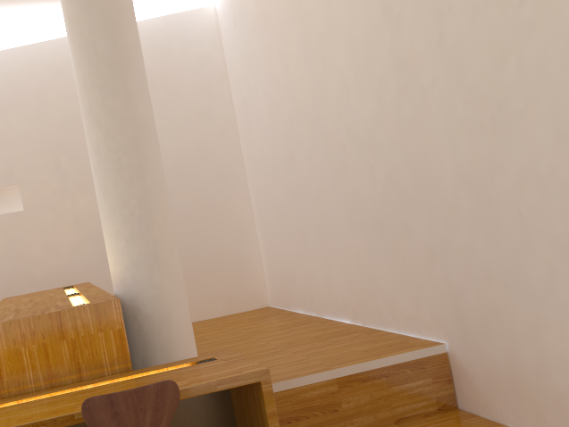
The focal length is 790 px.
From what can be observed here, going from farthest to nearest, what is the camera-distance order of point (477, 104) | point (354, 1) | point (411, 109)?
1. point (354, 1)
2. point (411, 109)
3. point (477, 104)

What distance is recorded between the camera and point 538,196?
11.6 ft

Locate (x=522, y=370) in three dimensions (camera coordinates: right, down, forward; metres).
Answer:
(1.14, 0.75, 3.88)

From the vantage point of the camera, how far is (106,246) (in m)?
4.65

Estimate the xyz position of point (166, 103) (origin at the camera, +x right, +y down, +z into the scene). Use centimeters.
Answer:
(-118, -110, 788)

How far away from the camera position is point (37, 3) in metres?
7.21

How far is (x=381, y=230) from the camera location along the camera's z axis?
203 inches

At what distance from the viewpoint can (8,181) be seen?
740 cm

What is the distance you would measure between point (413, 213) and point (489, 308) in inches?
32.8

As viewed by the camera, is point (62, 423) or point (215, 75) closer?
point (62, 423)

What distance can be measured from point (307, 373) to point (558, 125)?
6.21ft

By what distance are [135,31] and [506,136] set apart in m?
2.27

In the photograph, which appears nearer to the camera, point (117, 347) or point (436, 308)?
point (117, 347)

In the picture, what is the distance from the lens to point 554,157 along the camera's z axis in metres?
3.39

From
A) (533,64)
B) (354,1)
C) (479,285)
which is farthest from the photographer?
(354,1)

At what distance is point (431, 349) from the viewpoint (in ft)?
14.9

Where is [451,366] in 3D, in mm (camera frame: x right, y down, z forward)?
(947, 873, 4572)

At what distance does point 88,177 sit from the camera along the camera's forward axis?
762cm

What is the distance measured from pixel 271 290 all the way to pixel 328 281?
1738 mm

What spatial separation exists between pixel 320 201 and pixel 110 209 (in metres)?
2.04

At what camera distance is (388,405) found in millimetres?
4446

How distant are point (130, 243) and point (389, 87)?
1.76 meters

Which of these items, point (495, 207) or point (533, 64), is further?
point (495, 207)
